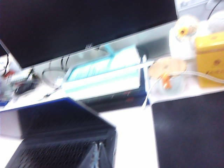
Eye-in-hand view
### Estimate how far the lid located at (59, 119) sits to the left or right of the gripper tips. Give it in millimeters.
106 mm to the left, more or less.

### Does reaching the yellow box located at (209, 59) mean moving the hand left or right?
Hmm, right.

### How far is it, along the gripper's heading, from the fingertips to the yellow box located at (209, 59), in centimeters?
Estimated 30.9 cm.

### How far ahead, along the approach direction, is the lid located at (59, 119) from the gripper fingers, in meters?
0.177 m from the fingertips.

